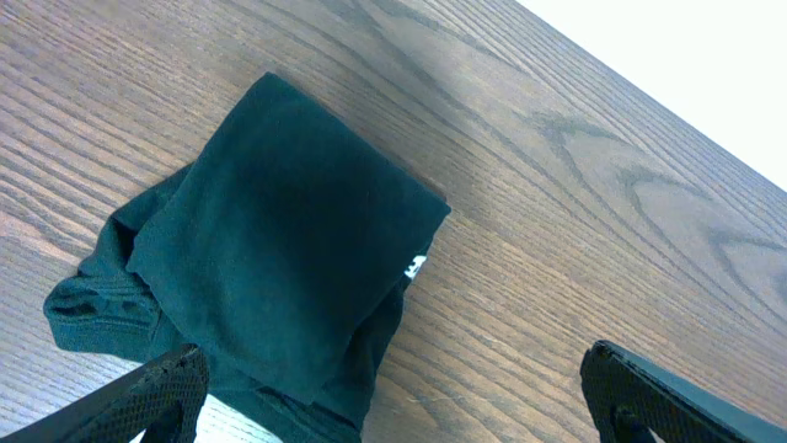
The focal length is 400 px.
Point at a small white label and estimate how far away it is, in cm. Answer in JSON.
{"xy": [411, 272], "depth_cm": 26.9}
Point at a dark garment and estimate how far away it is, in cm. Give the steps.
Pixel: (250, 260)
Edges: (135, 198), (401, 309)
Apparent span = sqrt((401 - 135)^2 + (309 - 198)^2) = 288 px
Physical span ≈ 17.0 cm
Depth = focal length * physical span / apparent span = 400 * 17.0 / 288 = 23.6 cm
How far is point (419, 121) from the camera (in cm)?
30.7
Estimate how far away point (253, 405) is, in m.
0.231
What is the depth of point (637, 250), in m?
0.347
